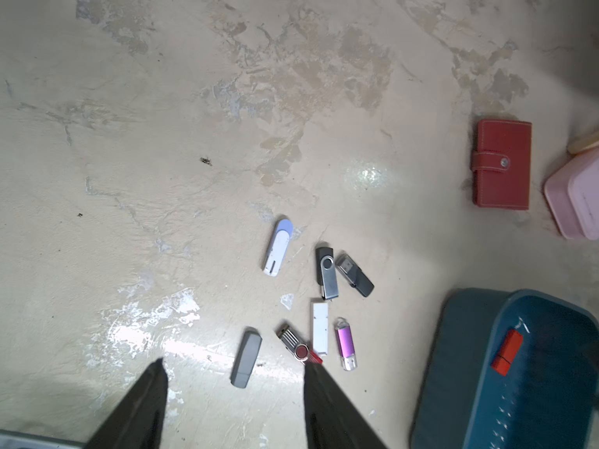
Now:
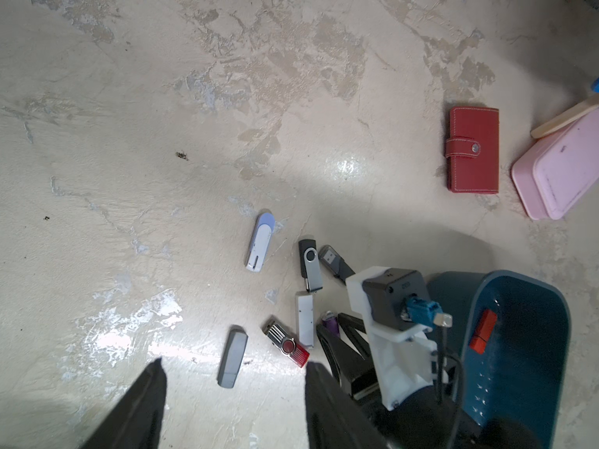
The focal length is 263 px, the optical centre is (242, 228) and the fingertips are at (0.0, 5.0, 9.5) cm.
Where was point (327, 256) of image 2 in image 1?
[344, 265]
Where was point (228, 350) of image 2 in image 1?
[242, 351]
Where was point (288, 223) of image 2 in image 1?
[306, 230]
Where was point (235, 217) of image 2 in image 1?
[255, 221]
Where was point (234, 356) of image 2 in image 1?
[248, 357]
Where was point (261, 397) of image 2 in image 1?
[273, 400]
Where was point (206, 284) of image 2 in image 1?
[224, 285]
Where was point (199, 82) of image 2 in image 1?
[226, 91]
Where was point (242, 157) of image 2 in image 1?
[263, 164]
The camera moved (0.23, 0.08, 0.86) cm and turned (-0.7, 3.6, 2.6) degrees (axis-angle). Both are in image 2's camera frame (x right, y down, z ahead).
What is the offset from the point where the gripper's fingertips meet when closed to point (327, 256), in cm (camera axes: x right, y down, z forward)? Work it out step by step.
Match in image 1: (344, 265)
Lens distortion: small
Corrected for the turn = (344, 265) rotated by (0.7, -3.6, -2.6) degrees = (327, 257)
Parallax in y = 257 − 256 = 1 px, too small to triangulate
Estimated depth ≈ 29.7 cm
Right of the camera ≈ 9.7 cm
Down from the camera ≈ 3.0 cm
From the fingertips = (right, down, depth) − fingertips = (9.7, 3.0, 29.7) − (0.0, 5.0, 9.5) = (9.7, -2.0, 20.2) cm
Is that point where the fingertips would close? no
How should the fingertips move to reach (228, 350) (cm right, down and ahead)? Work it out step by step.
Match in image 1: (242, 351)
Lens distortion: small
Corrected for the turn = (242, 351) rotated by (0.7, -3.6, -2.6) degrees = (231, 348)
Parallax in x = 231 − 228 = 3 px, too small to triangulate
Estimated depth ≈ 26.7 cm
Right of the camera ≈ -1.4 cm
Down from the camera ≈ 11.6 cm
From the fingertips = (right, down, depth) − fingertips = (-1.4, 11.6, 26.7) − (0.0, 5.0, 9.5) = (-1.4, 6.6, 17.2) cm
Is that point where the fingertips would close? no
